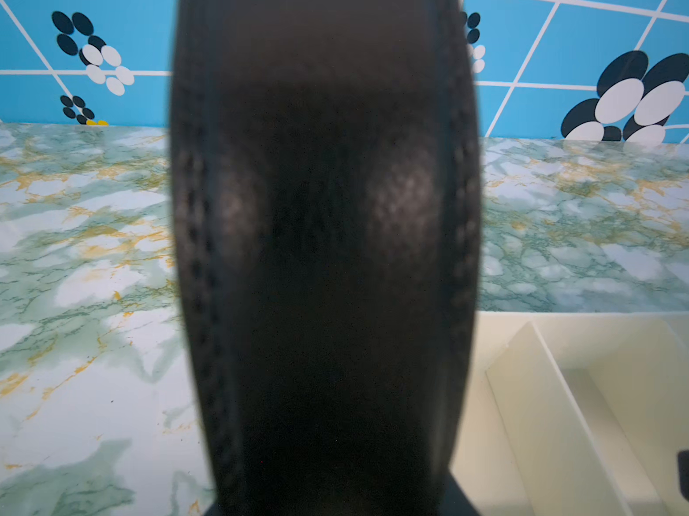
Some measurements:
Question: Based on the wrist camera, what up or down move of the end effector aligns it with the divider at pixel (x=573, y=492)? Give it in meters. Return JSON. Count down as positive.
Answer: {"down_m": 0.063}

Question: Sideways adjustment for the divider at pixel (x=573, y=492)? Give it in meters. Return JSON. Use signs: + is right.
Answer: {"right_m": 0.105}

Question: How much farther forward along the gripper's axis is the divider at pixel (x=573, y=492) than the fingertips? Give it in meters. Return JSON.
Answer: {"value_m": 0.008}

